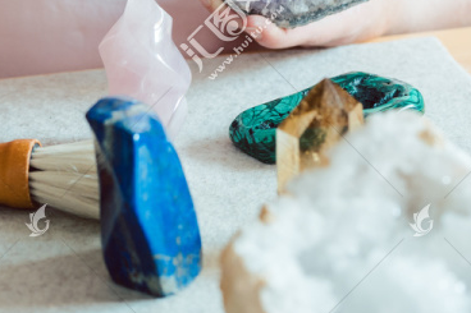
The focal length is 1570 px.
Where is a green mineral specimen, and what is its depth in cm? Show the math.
Pixel: (277, 110)
Endpoints: (231, 136), (407, 84)
Apparent span = √((407 − 231)² + (136 − 84)²) = 184 px
Physical span ≈ 10.6 cm
Depth = focal length × physical span / apparent span = 1570 × 10.6 / 184 = 90.4 cm
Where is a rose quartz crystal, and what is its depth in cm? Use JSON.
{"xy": [147, 60], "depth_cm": 91.2}
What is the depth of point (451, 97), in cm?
95.2
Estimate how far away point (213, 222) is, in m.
0.835
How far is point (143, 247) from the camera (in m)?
0.760
